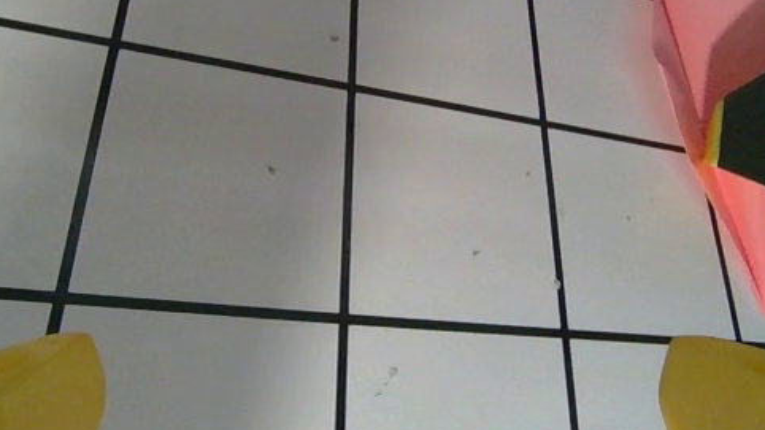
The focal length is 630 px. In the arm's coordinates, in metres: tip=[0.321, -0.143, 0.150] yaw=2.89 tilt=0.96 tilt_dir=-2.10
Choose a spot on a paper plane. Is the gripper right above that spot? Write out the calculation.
Paper plane: at (732, 16)
Spot straight below the gripper: (225, 406)
Gap right in the picture ≈ 0.256 m
Gap up in the picture ≈ 0.205 m
Picture right, in the arm's axes = (cos(yaw), sin(yaw)) = (cos(2.89), sin(2.89)) = (-0.969, 0.249)
Picture up, in the arm's axes = (-sin(yaw), cos(yaw)) = (-0.249, -0.969)
Move = gap right · picture right + gap up · picture up = 0.256 · (-0.969, 0.249) + 0.205 · (-0.249, -0.969) = (-0.299, -0.135) m
New position = tip + move = (0.321, -0.143) + (-0.299, -0.135) = (0.022, -0.278) m
Distance to move = √((-0.299)² + (-0.135)²) = 0.328 m
Lined up (within 0.02 m)? 0.328 ≥ 0.02, so no
